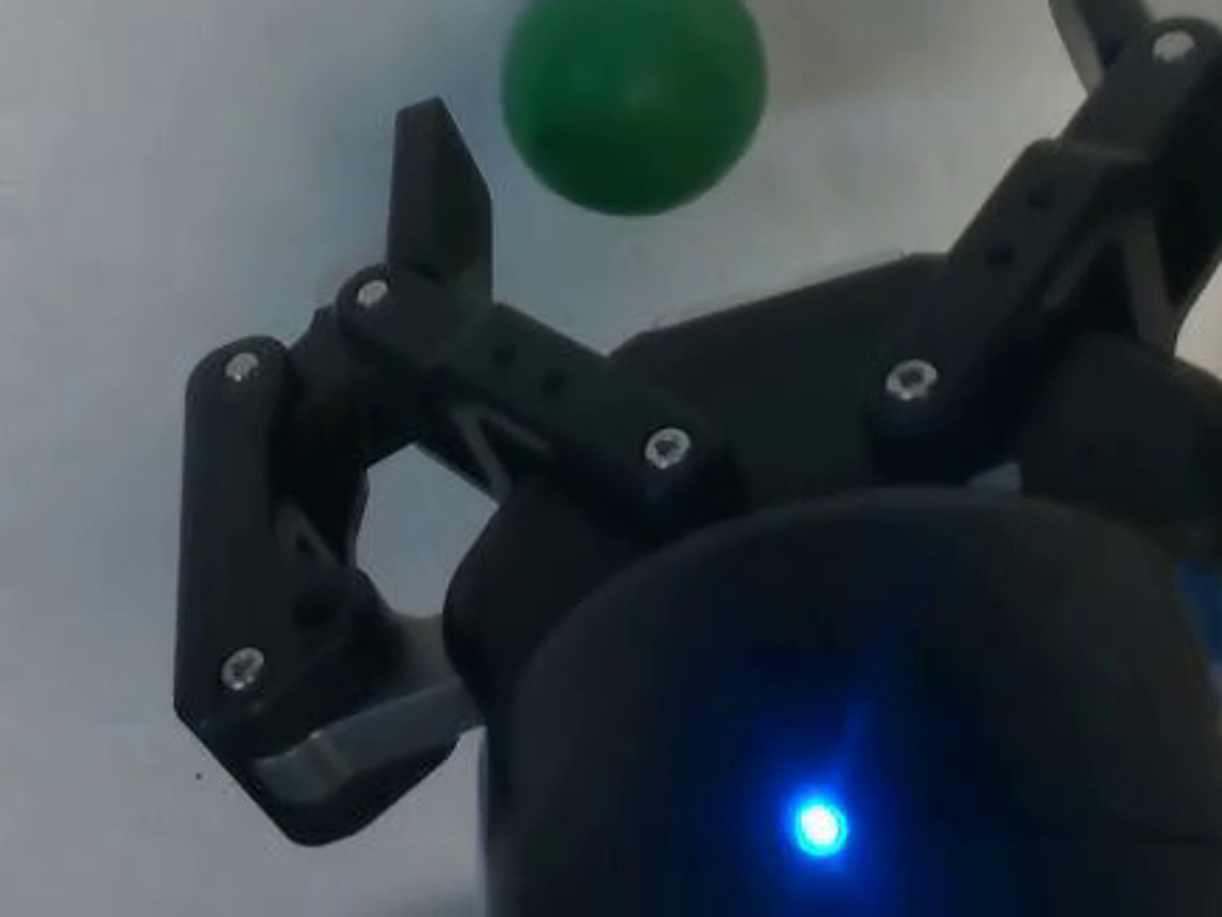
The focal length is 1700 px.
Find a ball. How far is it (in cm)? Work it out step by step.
Position in the image: (637, 79)
Endpoints: (503, 79), (766, 79)
Span in the image = 766 - 503 = 263 px
Physical span ≈ 4.2 cm
Distance from the camera = focal length · physical span / span in the image = 1700 · 4.2 / 263 = 27.1 cm
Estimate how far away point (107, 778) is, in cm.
45.8
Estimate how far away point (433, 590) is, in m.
0.399
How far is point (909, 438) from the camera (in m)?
0.134
